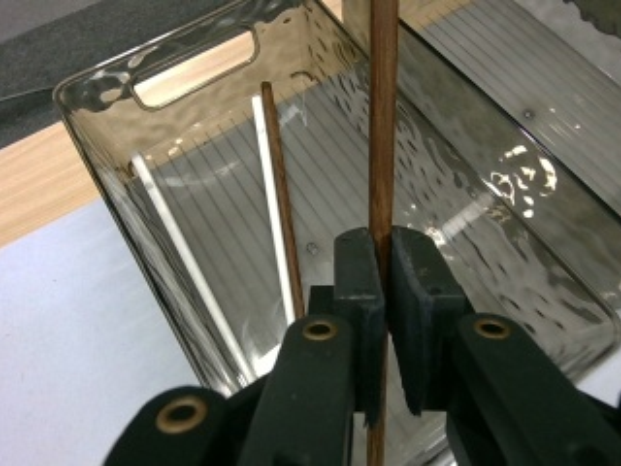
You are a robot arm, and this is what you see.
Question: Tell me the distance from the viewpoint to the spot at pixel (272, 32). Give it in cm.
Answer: Somewhere near 28.0 cm.

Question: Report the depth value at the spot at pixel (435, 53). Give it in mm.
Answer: It's 224 mm away.

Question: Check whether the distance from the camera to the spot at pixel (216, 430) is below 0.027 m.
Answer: nope

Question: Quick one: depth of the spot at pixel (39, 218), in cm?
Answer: Roughly 31.0 cm from the viewpoint.

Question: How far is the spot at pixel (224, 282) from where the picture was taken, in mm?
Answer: Estimated at 259 mm.

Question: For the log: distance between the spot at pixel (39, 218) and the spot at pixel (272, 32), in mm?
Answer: My estimate is 208 mm.

